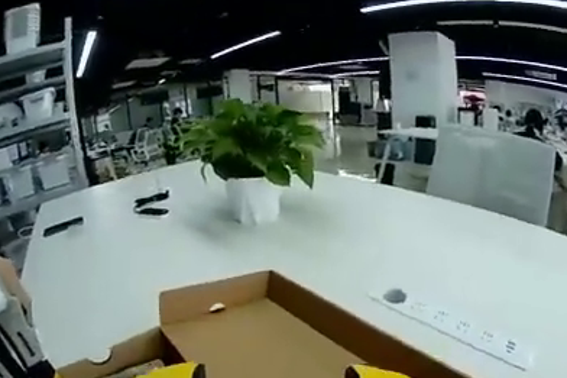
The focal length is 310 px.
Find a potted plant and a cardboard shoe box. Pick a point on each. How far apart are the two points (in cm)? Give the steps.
Potted plant: at (258, 145), depth ≈ 69.3 cm
Cardboard shoe box: at (274, 346), depth ≈ 30.1 cm
Gap in the image plane ≈ 32.0 cm
Depth gap = 69.3 - 30.1 = 39.2 cm
Straight-line distance = √(gap in the image plane² + depth gap²) = √(32.0² + 39.2²) = 50.6 cm
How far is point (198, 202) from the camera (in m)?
1.035
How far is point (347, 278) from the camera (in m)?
0.528
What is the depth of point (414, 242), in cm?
62.6
